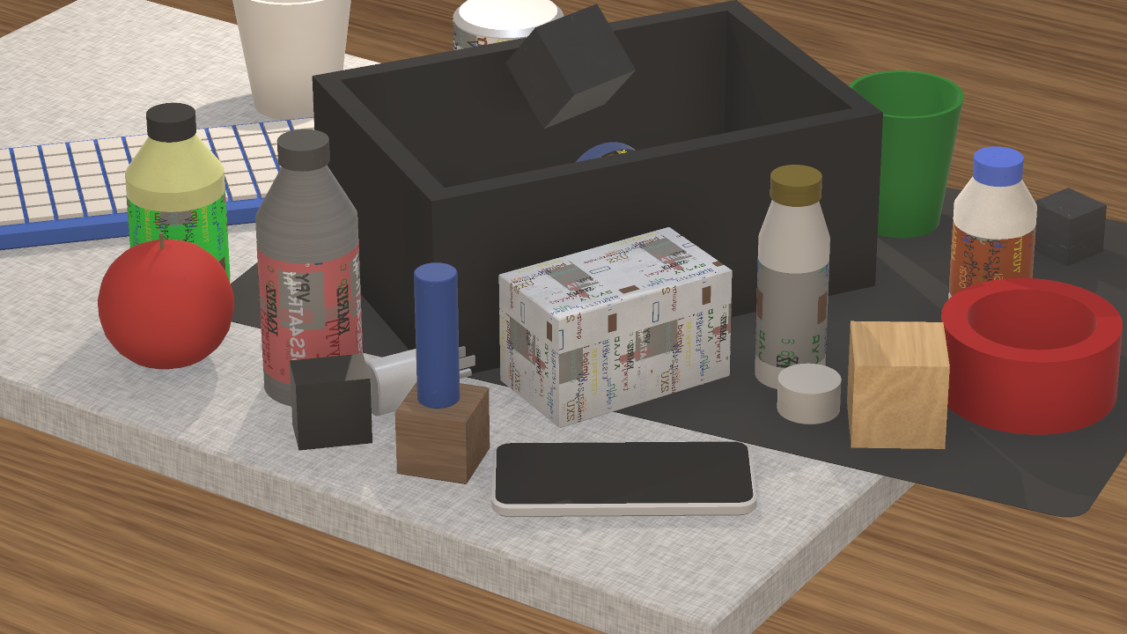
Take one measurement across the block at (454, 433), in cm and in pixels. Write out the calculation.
True span ≈ 5.6 cm
Opposite edges: (395, 433), (489, 433)
Apparent span = 489 − 395 = 94 px
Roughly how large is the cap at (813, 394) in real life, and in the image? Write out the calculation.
True span ≈ 3.6 cm
Opposite edges: (777, 394), (840, 394)
Apparent span = 840 − 777 = 63 px
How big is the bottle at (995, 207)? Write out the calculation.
True span ≈ 8.2 cm
Opposite edges: (991, 280), (999, 146)
Apparent span = √((999 − 991)² + (280 − 146)²) = 134 px
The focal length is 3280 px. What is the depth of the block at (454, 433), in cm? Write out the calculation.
Distance from the camera = focal length × true span ÷ apparent span = 3280 × 5.6 ÷ 94 = 195.4 cm
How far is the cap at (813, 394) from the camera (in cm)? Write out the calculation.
Distance from the camera = focal length × true span ÷ apparent span = 3280 × 3.6 ÷ 63 = 187.4 cm
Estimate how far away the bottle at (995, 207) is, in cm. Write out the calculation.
Distance from the camera = focal length × true span ÷ apparent span = 3280 × 8.2 ÷ 134 = 200.7 cm
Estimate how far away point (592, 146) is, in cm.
216.9
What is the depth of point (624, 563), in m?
1.789
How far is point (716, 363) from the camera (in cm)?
196.3
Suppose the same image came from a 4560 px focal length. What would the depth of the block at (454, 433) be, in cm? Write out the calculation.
Distance from the camera = focal length × true span ÷ apparent span = 4560 × 5.6 ÷ 94 = 271.7 cm
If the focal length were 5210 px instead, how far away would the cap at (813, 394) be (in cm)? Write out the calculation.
Distance from the camera = focal length × true span ÷ apparent span = 5210 × 3.6 ÷ 63 = 297.7 cm
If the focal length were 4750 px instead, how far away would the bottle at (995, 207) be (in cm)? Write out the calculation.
Distance from the camera = focal length × true span ÷ apparent span = 4750 × 8.2 ÷ 134 = 290.7 cm
